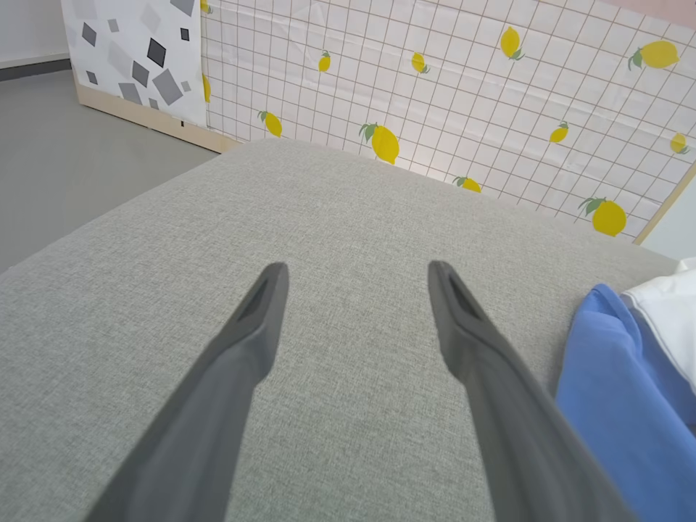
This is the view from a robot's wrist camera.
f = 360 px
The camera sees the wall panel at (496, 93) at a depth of 792 millimetres.
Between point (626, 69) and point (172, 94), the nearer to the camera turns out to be point (626, 69).
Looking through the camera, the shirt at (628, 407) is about 166 millimetres away.
